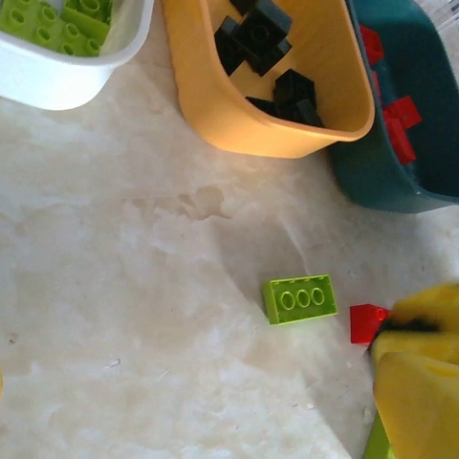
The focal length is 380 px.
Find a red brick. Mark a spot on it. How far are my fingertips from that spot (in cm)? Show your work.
Where the fingertips would meet: pixel (187, 369), depth: about 9.4 cm
Red brick: pixel (367, 322), depth: about 30.6 cm
Forward = object depth - fingertip depth = 30.6 - 9.4 = 21.2 cm
Right of the fingertips: about 14.9 cm
Down from the fingertips: about 3.9 cm
Straight-line distance = sqrt(forward^2 + right^2 + down^2) = sqrt(21.2^2 + 14.9^2 + 3.9^2) = 26.2 cm
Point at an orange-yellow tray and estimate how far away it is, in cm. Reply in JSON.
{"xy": [248, 119], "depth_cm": 24.3}
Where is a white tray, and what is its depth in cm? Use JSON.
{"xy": [29, 80], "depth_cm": 20.1}
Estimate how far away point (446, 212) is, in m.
0.452
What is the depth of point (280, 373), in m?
0.270
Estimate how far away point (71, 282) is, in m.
0.217
